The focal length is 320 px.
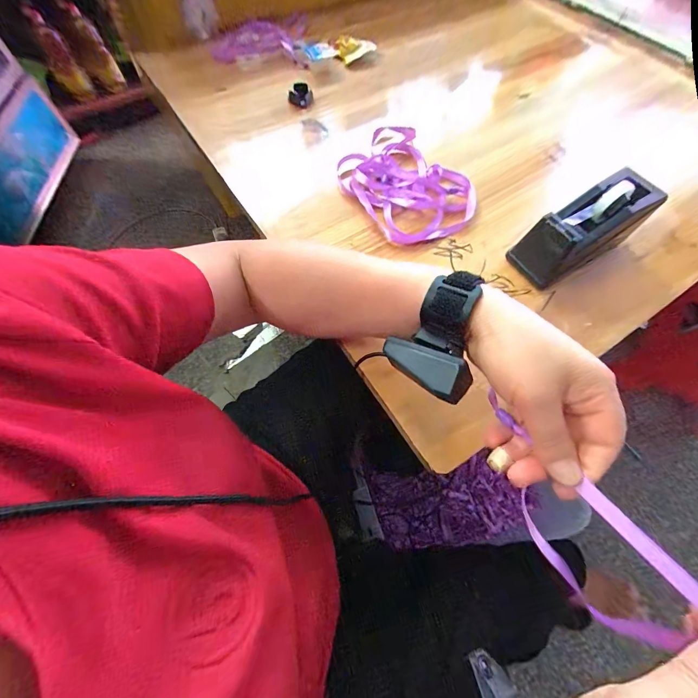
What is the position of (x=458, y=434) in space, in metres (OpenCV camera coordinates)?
(0.100, 0.078, 0.293)

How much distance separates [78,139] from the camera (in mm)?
1728

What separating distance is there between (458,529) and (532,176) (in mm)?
728

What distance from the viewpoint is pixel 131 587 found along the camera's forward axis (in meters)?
0.164

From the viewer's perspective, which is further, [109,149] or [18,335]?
[109,149]

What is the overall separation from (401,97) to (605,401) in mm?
593

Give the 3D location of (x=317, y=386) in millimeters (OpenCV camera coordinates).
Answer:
(-70, 82, 706)

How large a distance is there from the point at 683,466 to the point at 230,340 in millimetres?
1563

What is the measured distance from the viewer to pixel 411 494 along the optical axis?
775 millimetres

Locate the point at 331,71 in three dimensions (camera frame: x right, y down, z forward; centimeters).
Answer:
(-3.0, -49.5, 56.8)

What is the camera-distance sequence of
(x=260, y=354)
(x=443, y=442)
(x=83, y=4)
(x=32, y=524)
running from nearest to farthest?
(x=32, y=524) → (x=443, y=442) → (x=260, y=354) → (x=83, y=4)

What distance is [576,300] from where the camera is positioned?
361mm

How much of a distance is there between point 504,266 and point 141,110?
210.0cm

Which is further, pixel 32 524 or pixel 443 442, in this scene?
pixel 443 442

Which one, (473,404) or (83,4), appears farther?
(83,4)

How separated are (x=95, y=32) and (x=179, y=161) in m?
0.865

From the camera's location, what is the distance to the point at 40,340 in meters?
0.162

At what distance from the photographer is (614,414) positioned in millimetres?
191

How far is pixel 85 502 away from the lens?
0.157 m

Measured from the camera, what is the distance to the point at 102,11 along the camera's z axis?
1.521 meters

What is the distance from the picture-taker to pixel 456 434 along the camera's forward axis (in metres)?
0.293

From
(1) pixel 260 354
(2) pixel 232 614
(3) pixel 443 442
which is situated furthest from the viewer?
(1) pixel 260 354

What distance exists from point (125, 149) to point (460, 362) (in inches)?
87.24
